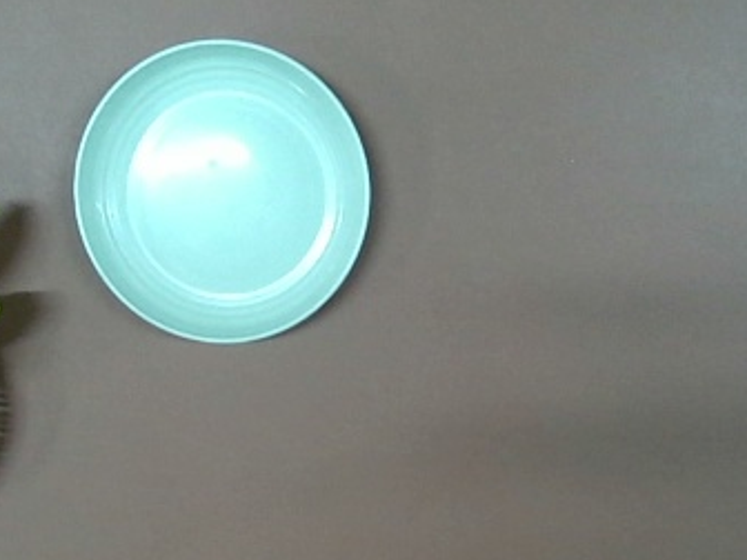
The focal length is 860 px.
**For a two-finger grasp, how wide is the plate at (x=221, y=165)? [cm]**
19.7

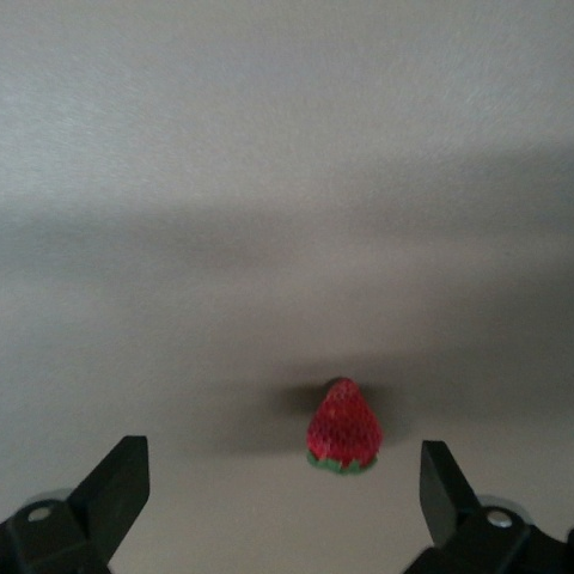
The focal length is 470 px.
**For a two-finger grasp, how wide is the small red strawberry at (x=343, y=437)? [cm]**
2.9

